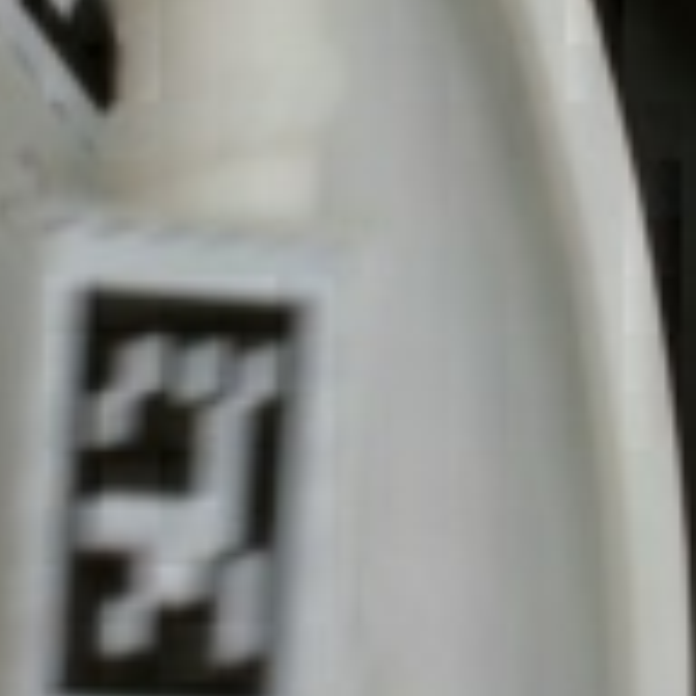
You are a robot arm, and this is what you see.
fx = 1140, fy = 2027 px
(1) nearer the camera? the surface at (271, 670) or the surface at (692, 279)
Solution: surface at (271, 670)
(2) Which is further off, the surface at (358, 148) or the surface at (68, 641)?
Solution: surface at (358, 148)
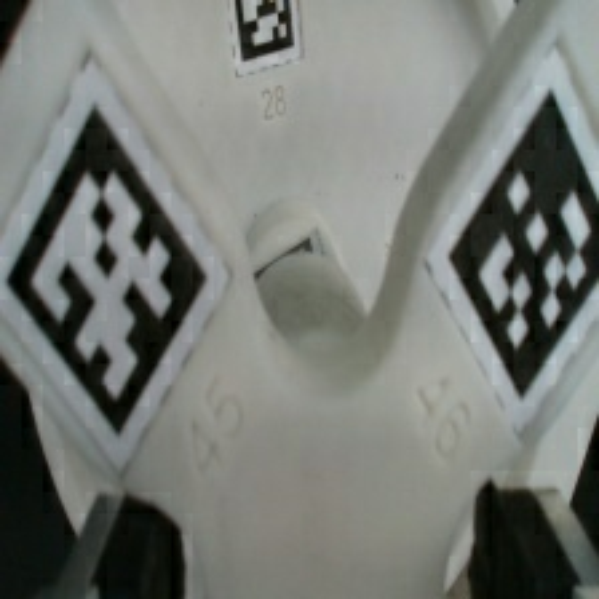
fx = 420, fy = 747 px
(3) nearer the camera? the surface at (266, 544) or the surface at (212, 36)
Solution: surface at (266, 544)
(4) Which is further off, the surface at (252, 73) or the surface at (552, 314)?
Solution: surface at (252, 73)
